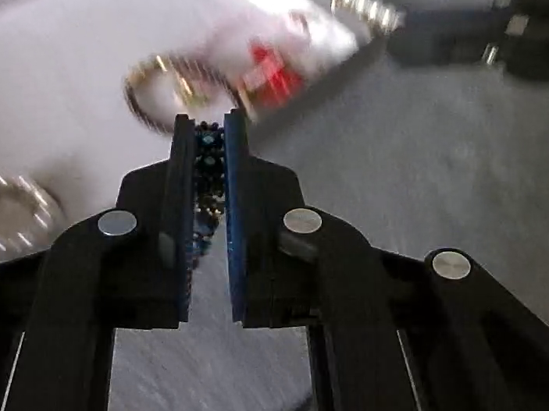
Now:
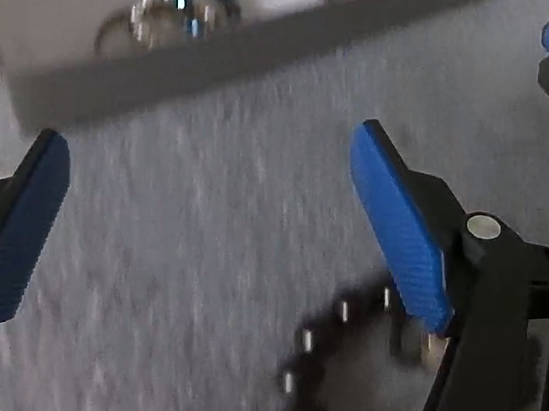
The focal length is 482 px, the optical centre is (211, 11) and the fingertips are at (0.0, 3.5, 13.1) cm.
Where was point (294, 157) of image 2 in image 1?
[149, 344]
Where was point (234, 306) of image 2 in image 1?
out of view
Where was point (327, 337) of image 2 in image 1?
out of view
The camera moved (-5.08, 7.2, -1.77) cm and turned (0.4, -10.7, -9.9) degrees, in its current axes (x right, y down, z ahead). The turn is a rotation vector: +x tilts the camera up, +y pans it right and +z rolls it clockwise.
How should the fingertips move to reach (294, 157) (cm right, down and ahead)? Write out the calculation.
In image 1: (149, 344)
Lens distortion: too large to triangulate
Depth by eye ≈ 17.8 cm
Right of the camera ≈ 3.2 cm
Down from the camera ≈ 5.6 cm
Offset = (right, down, depth) - fingertips = (3.2, 5.6, 17.8) - (0.0, 3.5, 13.1) = (3.2, 2.1, 4.7) cm
If I closed now, would that point be between the fingertips? no
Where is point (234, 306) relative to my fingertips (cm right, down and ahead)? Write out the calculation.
In image 1: out of view, so can't triangulate
Depth by eye ≈ 13.0 cm
Right of the camera ≈ 0.7 cm
Down from the camera ≈ 9.2 cm
Offset = (right, down, depth) - fingertips = (0.7, 9.2, 13.0) - (0.0, 3.5, 13.1) = (0.7, 5.7, -0.1) cm
If I closed now, would that point be between the fingertips? no
